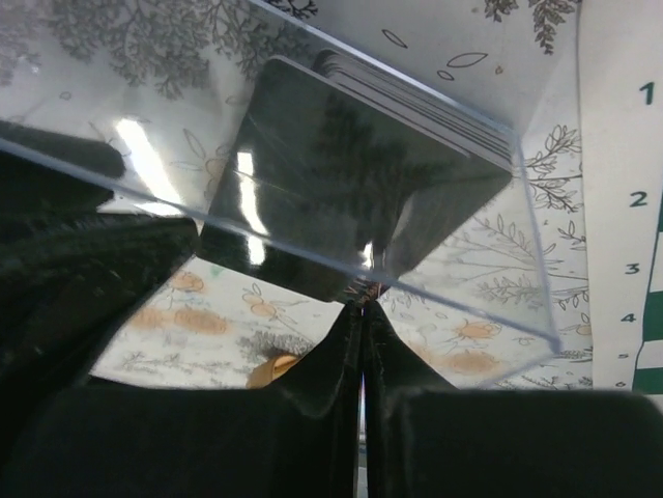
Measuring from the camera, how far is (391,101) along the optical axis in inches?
4.54

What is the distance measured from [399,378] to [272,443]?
5.5 cm

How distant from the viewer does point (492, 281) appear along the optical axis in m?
0.175

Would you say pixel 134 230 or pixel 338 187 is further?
pixel 338 187

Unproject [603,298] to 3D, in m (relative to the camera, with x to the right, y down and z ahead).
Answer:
(0.108, 0.020, 0.170)

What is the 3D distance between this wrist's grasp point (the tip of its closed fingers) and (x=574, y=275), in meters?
0.084

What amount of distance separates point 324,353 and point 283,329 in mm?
139

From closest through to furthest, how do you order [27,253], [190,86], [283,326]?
[27,253] < [190,86] < [283,326]

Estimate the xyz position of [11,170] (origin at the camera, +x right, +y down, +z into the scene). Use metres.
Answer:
(-0.066, -0.016, 0.098)

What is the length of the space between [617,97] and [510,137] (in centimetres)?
2.7

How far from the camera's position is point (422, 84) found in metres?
0.113

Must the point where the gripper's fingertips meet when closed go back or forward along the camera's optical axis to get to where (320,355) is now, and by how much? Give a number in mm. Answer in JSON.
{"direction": "back", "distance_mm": 52}

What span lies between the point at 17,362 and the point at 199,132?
0.253ft

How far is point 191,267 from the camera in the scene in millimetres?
200

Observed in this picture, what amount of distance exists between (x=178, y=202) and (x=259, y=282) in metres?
0.052

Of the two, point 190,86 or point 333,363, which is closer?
point 333,363

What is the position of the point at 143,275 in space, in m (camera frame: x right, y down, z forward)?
(-0.042, 0.006, 0.104)

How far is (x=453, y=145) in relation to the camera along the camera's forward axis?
0.395 ft

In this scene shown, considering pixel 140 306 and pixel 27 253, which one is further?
pixel 140 306

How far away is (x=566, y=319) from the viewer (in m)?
0.188

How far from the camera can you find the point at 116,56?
121 millimetres

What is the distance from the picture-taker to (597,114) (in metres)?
0.110

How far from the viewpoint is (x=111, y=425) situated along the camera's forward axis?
0.034m

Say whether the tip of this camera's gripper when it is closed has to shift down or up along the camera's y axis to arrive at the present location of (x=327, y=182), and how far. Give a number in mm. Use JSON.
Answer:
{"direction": "up", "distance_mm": 40}

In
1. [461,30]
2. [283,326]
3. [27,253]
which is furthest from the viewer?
[283,326]

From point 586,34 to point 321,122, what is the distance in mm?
67

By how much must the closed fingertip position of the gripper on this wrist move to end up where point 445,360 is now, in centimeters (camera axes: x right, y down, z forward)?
(5.1, 4.0, 9.0)
